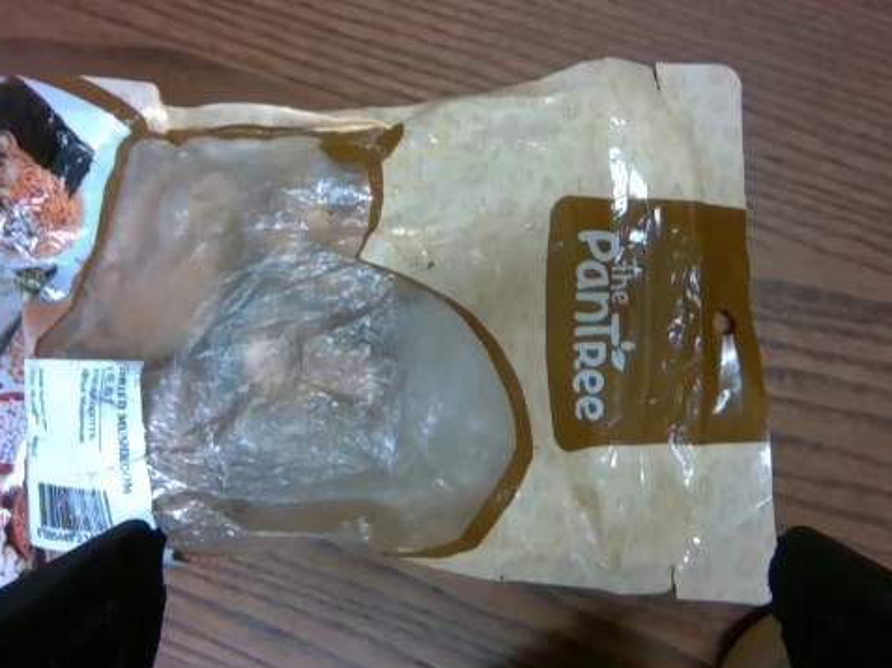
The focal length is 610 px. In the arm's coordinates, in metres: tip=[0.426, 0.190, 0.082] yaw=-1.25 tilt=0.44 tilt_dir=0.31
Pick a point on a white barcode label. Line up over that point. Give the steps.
White barcode label: pixel (86, 448)
Where the gripper would land: (482, 469)
Gap right in the picture ≈ -0.098 m
Gap up in the picture ≈ 0.006 m
Picture right, in the arm's axes = (cos(yaw), sin(yaw)) = (cos(-1.25), sin(-1.25)) = (0.315, -0.949)
Picture up, in the arm's axes = (-sin(yaw), cos(yaw)) = (0.949, 0.315)
Move = gap right × picture right + gap up × picture up = -0.098 × (0.315, -0.949) + 0.006 × (0.949, 0.315) = (-0.025, 0.095) m
Target = tip + move = (0.426, 0.190) + (-0.025, 0.095) = (0.401, 0.285) m
Distance to move = √((-0.025)² + 0.095²) = 0.098 m
Lined up already (within 0.02 m)? 0.098 ≥ 0.02, so no
